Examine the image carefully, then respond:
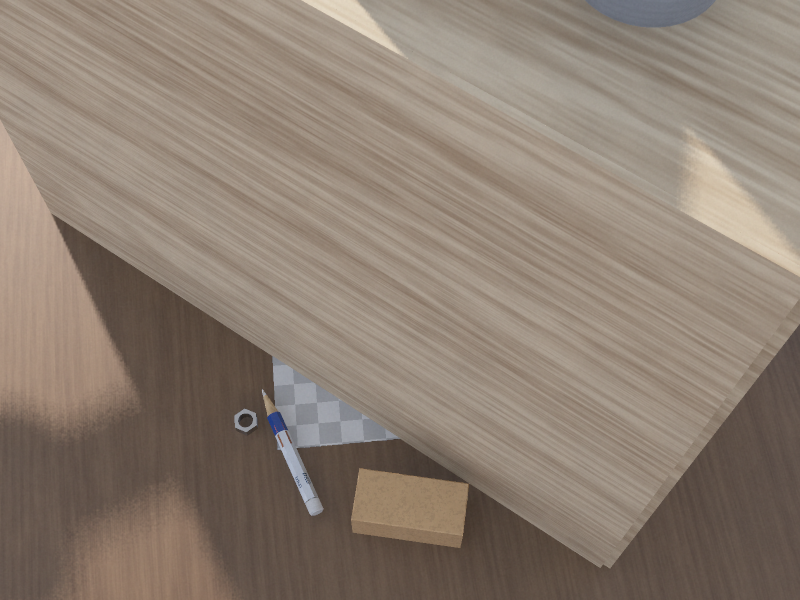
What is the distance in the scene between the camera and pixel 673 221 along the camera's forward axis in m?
0.43

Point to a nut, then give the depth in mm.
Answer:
(243,415), 873 mm

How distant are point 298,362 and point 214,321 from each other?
0.278ft

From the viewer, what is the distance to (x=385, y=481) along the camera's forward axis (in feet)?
2.69

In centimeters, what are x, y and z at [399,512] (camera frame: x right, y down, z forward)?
(0.0, 14.6, 80.9)

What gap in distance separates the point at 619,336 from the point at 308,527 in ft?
1.25

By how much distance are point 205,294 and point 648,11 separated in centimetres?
50.0

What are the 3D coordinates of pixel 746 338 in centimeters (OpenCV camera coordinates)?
(13.7, 1.5, 46.7)

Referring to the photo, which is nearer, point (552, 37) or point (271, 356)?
point (552, 37)

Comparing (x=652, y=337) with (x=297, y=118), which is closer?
(x=652, y=337)

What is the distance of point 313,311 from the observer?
2.482 feet

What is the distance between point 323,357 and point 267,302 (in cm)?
5.8

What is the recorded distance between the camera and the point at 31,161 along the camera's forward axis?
2.840 feet

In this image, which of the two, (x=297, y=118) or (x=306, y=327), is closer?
(x=297, y=118)

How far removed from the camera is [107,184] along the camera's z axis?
0.80 meters

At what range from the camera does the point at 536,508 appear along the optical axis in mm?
809

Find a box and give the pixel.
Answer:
[409, 508]

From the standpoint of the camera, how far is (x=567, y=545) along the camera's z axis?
83.5 centimetres

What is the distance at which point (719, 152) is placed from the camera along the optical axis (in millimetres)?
434
